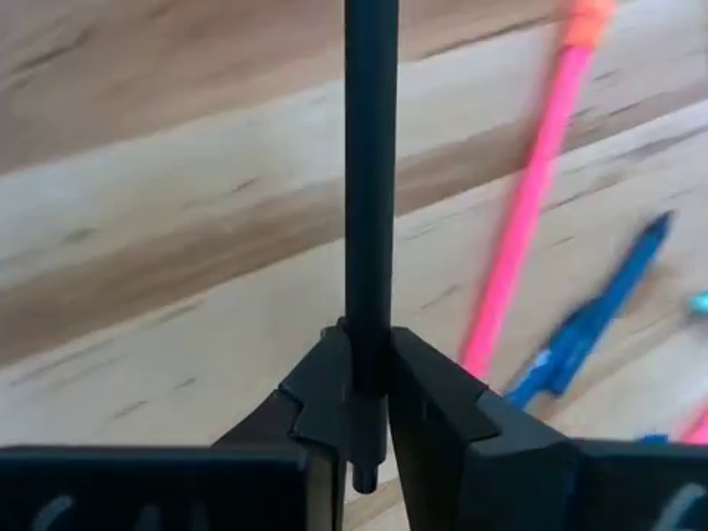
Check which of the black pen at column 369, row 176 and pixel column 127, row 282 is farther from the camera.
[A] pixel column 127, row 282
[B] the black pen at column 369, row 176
[A]
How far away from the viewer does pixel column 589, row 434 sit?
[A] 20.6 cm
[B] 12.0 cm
[A]
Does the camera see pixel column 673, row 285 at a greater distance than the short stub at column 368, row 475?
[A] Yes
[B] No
[A]
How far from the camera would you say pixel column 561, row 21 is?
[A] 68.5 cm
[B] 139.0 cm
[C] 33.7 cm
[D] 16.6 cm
[D]
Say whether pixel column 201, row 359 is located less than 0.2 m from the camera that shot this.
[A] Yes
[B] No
[A]
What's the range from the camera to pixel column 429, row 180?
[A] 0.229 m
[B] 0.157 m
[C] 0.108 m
[B]
